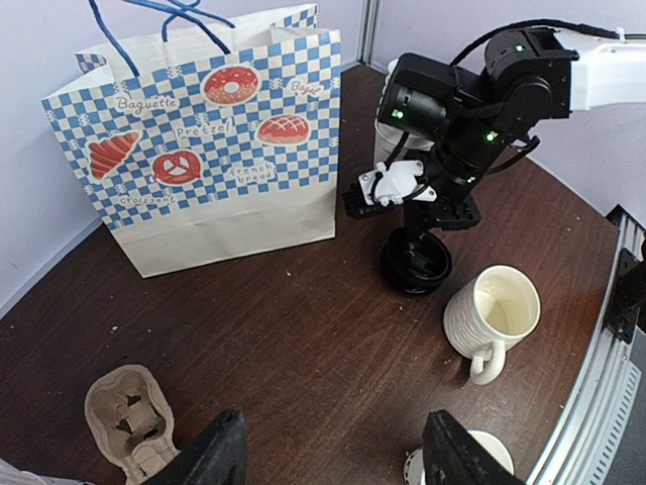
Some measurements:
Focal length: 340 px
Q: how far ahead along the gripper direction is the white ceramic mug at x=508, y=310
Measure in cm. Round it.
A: 28 cm.
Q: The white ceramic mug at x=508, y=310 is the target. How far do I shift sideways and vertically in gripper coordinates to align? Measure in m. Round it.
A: 0.23 m to the right, then 0.15 m down.
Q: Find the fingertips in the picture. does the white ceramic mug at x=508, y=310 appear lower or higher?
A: Higher.
